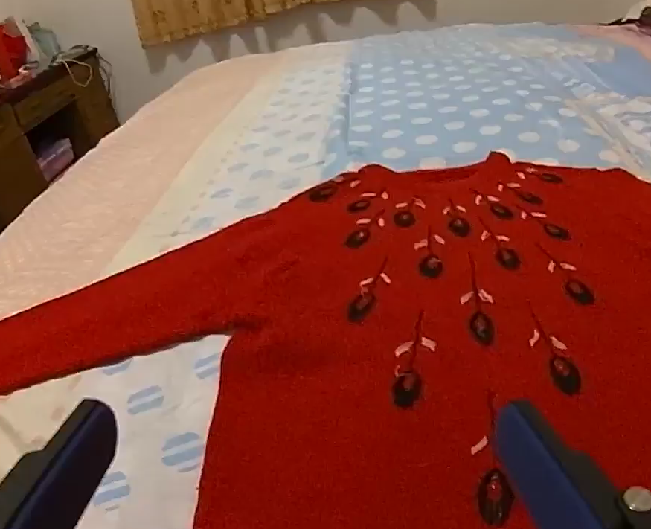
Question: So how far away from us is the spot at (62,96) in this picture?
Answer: Estimated at 75.8 inches.

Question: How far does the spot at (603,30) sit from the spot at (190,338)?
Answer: Around 59.5 inches.

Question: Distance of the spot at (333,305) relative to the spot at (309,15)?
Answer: The distance is about 88.2 inches.

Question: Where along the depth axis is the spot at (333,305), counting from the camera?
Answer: That's 11.5 inches.

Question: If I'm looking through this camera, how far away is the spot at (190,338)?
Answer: Its depth is about 12.9 inches.

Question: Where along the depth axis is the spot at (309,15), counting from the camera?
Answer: Depth: 82.9 inches.

